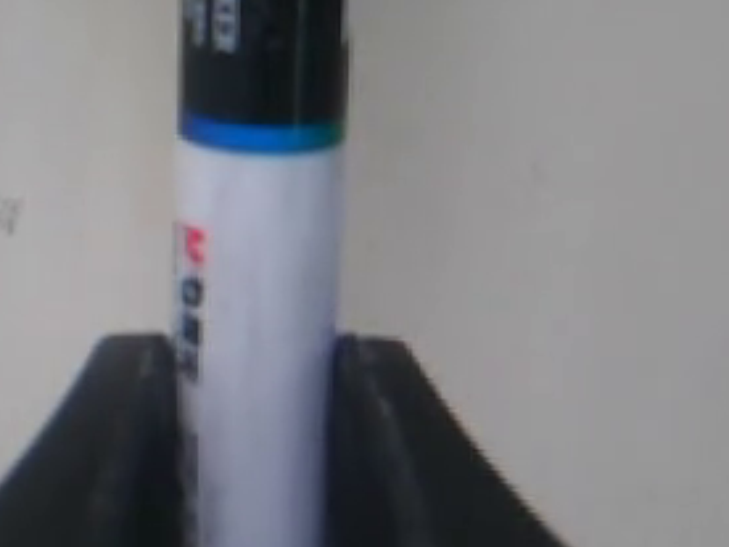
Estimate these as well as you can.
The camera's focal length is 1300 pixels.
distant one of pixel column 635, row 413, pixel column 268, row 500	Pixel column 635, row 413.
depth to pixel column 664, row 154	14.9 centimetres.
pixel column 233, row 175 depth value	10.6 centimetres.
